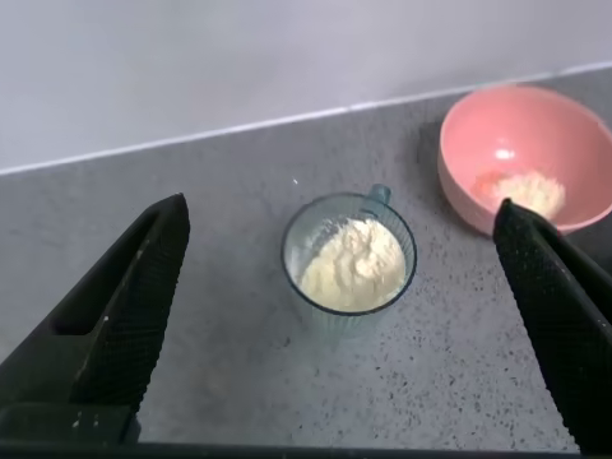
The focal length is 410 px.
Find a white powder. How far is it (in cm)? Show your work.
Location: (353, 276)
Edges: (325, 245), (391, 297)
Size in the image = sqrt((391 - 325)**2 + (297 - 245)**2) = 84 px
Real size ~ 5.8 cm
Depth = focal length * real size / size in the image = 410 * 5.8 / 84 = 28.3 cm
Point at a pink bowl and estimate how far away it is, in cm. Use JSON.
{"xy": [518, 129], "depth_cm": 37.8}
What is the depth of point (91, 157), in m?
0.438
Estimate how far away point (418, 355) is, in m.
0.328
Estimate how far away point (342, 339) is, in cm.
33.6
